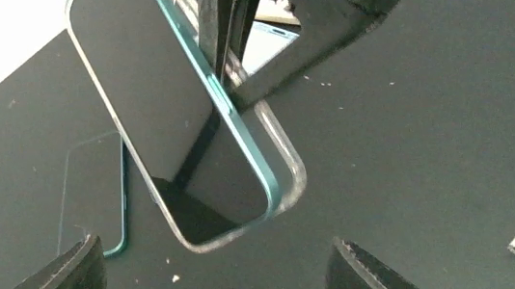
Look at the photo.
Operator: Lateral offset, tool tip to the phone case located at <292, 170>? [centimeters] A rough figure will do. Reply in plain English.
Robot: In the left-right direction, the phone case located at <292, 170> is displaced from the claw by 3 centimeters right.
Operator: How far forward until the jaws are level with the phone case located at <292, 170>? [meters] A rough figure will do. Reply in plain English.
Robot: The phone case located at <292, 170> lies ahead of the gripper tips, along the gripper axis, by 0.07 meters.
